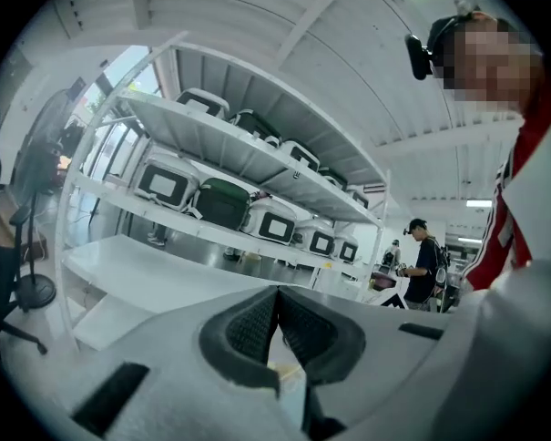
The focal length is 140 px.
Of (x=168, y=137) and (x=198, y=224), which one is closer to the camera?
(x=198, y=224)

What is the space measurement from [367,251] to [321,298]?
17.971 feet

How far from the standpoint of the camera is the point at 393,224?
3.902m

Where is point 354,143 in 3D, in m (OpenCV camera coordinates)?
(0.574, -0.556, 0.830)

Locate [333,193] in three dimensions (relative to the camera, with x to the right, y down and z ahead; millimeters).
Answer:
(336, -155, 745)

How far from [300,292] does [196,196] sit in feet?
2.340

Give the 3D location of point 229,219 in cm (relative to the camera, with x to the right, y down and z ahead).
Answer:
(-25.2, -0.7, 71.9)

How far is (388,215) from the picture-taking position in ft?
13.577

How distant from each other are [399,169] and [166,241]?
4.617 m

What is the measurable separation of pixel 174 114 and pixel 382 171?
3012 mm

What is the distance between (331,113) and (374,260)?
1.813 metres

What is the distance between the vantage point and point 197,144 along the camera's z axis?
71.6 cm

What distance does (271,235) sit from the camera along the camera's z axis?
81.2 centimetres

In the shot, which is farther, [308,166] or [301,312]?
[308,166]

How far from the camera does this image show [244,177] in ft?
3.678

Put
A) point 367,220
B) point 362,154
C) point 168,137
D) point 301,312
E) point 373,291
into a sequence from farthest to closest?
point 373,291 > point 367,220 > point 362,154 > point 168,137 > point 301,312

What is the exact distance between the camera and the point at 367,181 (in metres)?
1.222

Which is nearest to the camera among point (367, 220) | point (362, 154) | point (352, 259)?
point (362, 154)

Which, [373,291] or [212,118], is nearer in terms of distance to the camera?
[212,118]

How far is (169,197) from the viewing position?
556 millimetres

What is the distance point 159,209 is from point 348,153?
1.245 metres

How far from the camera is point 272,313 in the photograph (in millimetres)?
96

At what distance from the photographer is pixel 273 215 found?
0.803 metres
